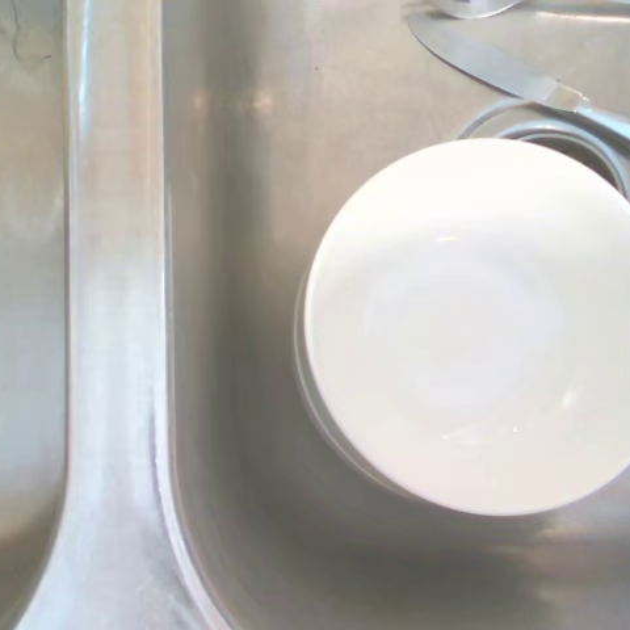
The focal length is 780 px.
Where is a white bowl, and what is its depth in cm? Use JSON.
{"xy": [491, 323], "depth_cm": 35.6}
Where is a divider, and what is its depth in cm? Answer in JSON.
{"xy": [113, 328], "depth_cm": 23.2}
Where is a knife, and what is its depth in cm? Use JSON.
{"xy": [498, 63], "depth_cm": 44.9}
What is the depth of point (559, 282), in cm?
35.0
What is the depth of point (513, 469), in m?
0.339
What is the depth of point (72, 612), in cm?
22.3
